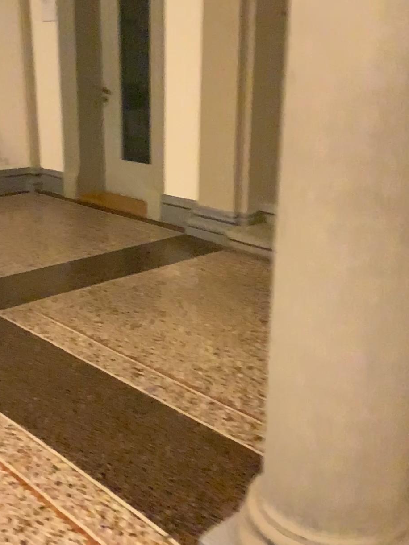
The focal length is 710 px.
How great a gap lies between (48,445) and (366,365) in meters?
1.34

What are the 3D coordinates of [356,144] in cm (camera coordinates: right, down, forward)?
(32, -27, 153)

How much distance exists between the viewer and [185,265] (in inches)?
181

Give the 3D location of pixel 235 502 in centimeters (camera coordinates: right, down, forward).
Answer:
(10, 74, 229)

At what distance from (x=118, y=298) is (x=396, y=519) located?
2.38 meters

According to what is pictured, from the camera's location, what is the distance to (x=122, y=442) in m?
2.59

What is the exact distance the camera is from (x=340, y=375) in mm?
1704

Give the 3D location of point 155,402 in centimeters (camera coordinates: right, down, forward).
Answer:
(-20, 53, 289)

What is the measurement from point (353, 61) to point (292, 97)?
6.3 inches

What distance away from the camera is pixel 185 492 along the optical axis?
7.60ft

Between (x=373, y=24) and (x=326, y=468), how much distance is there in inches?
41.1

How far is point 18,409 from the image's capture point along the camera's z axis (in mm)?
2809

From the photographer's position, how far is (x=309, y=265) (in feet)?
5.41

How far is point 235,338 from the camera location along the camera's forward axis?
350 centimetres

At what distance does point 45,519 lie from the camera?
2167mm

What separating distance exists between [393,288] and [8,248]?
367cm

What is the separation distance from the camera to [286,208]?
167cm
